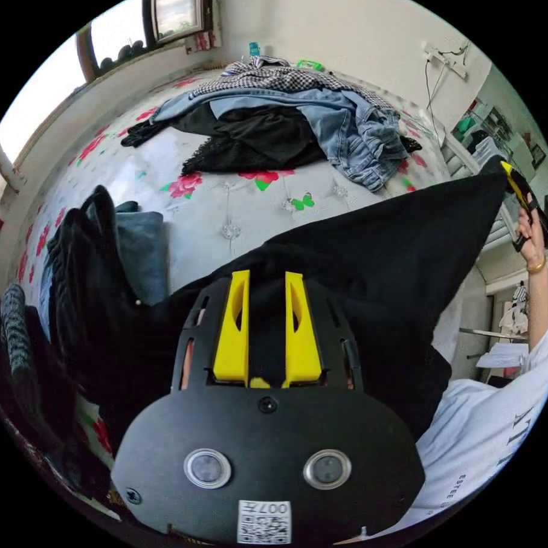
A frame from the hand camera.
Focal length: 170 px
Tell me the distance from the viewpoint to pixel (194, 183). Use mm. 293
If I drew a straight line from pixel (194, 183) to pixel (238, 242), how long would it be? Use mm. 172
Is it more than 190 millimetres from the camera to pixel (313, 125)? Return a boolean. True
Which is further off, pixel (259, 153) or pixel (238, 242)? pixel (259, 153)
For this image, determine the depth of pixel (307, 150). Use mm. 310
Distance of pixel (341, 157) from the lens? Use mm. 306
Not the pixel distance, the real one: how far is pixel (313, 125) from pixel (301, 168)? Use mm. 121
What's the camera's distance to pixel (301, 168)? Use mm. 314
